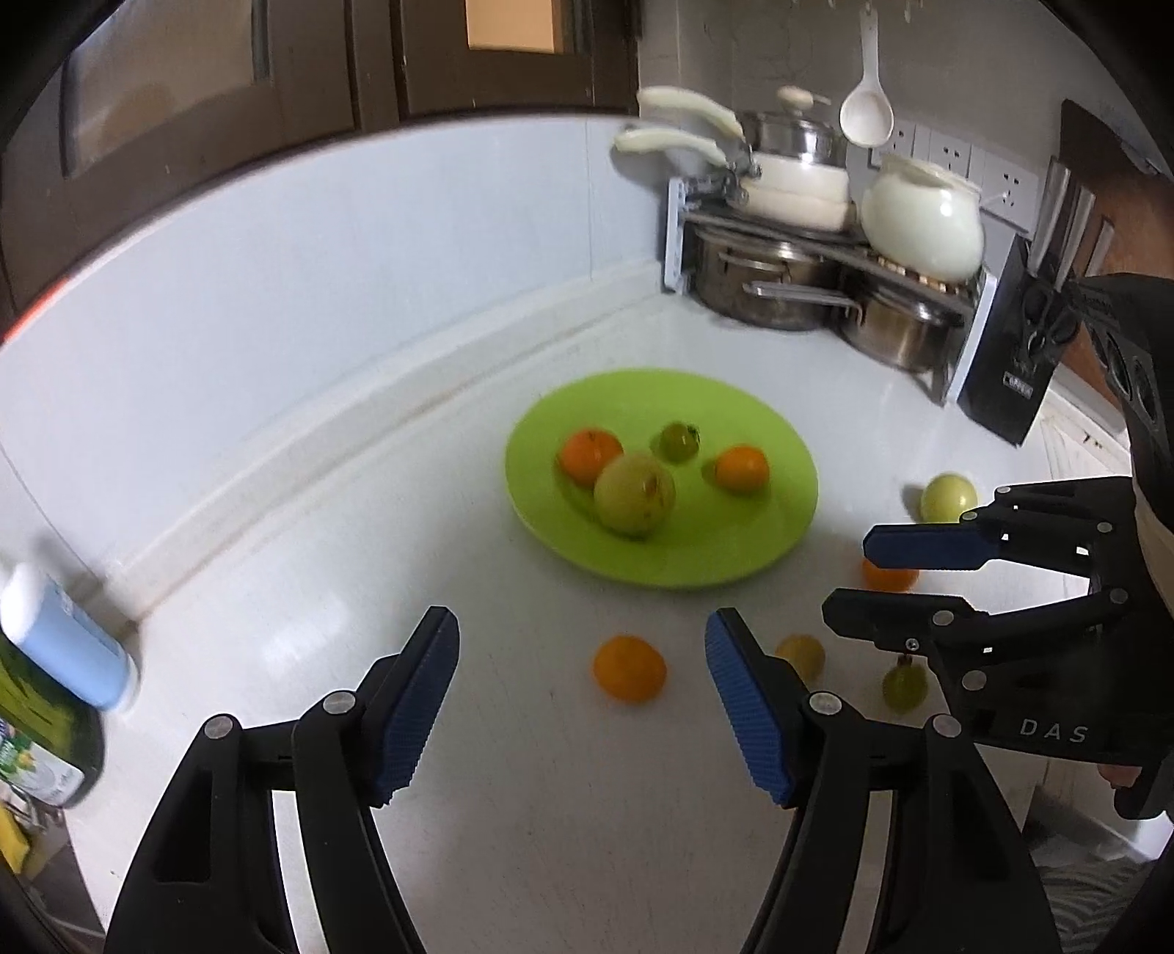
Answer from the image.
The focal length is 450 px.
How far off is the green plate at pixel 734,547 from whoever took this picture? Answer in cm.
25.6 cm

Which sits closer to the camera, the small green fruit at pixel 679,441 or the small yellow fruit at pixel 802,654, in this frame?
the small yellow fruit

8 cm wide hole, the large yellow-green apple at pixel 633,492 pass or not
Return a boolean.
true

Quick one: the green apple at pixel 949,497 or the pot rack at pixel 783,230, which is farther out from the camera?
the pot rack

What's the straight distance from the small yellow fruit at pixel 802,654 over to the green plate at pixel 734,547? Answer in cm.
7.9 cm

